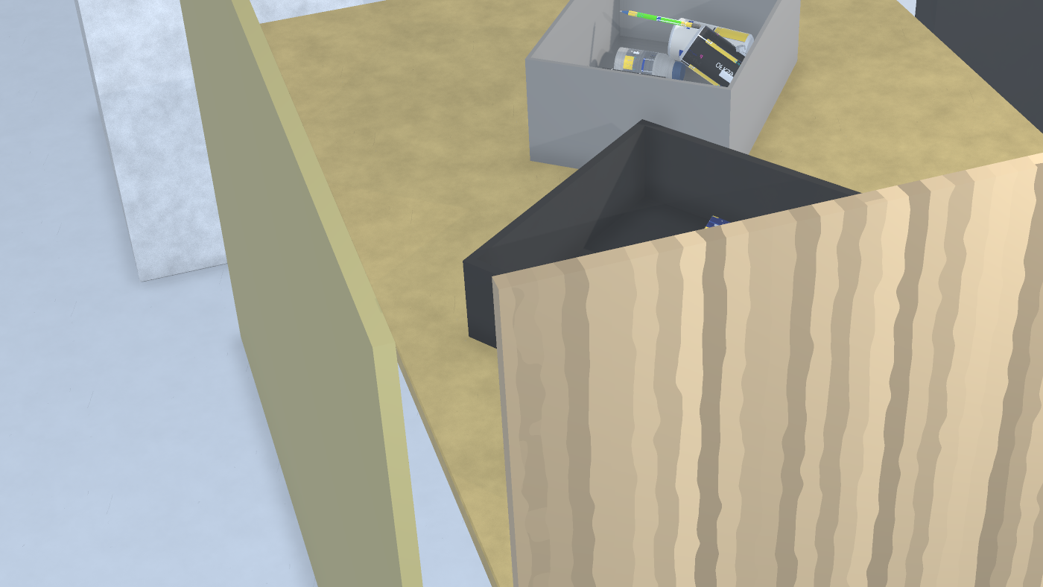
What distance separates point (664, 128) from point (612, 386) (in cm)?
85.9

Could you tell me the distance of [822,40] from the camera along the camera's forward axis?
2800 mm

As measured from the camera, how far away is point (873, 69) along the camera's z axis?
2719 mm

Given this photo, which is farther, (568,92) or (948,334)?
(568,92)

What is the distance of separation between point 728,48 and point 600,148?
0.915 feet

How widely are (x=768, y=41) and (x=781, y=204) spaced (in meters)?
0.328

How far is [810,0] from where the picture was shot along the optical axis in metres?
2.912

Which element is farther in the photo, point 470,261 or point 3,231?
point 3,231

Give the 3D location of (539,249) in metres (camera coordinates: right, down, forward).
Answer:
(0.023, -0.058, 2.269)

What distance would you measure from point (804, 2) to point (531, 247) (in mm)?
907

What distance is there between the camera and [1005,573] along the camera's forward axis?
6.333 ft

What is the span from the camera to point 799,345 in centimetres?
163.0

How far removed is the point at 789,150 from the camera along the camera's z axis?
2542 mm

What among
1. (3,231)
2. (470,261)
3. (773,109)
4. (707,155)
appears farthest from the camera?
(3,231)

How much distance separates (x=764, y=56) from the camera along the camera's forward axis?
8.264 ft

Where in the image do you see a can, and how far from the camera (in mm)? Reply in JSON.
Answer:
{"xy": [712, 56], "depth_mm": 2601}

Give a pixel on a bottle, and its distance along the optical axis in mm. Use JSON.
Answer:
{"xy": [649, 63], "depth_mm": 2679}

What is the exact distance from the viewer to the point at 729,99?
7.759ft

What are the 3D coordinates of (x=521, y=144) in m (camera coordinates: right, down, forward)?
(-0.001, -0.223, 2.590)
